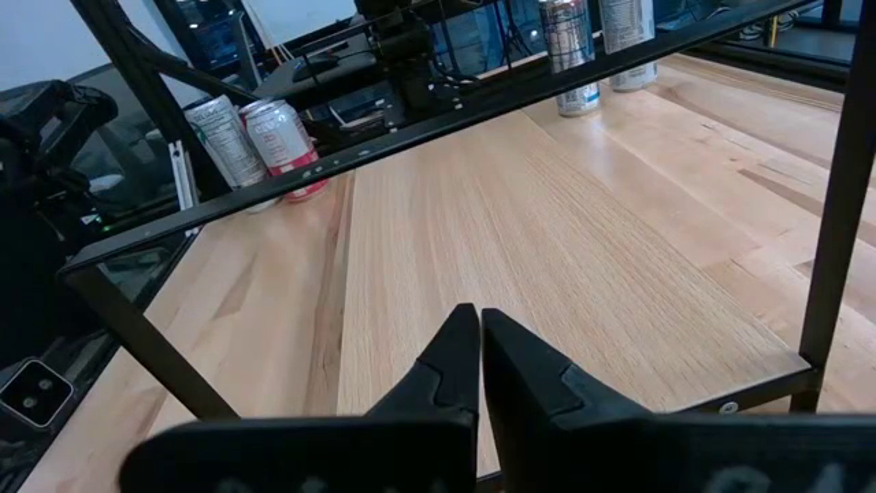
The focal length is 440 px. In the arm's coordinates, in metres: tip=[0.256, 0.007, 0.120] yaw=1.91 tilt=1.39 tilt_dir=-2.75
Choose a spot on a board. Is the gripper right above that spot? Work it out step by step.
Board: pixel (575, 233)
Where the gripper would land: below the image
Error right in the image: about 0.048 m
Error up in the image: about 0.162 m
Image right, in the arm's axes = (cos(yaw), sin(yaw)) = (cos(1.91), sin(1.91)) = (-0.333, 0.943)
Image up, in the arm's axes = (-sin(yaw), cos(yaw)) = (-0.943, -0.333)
Move = error right * image right + error up * image up = 0.048 * (-0.333, 0.943) + 0.162 * (-0.943, -0.333) = (-0.169, -0.009) m
New position = tip + move = (0.256, 0.007) + (-0.169, -0.009) = (0.087, -0.002) m
Distance to move = sqrt((-0.169)^2 + (-0.009)^2) = 0.169 m
Lined up (within 0.02 m)? 0.169 >= 0.02, so no
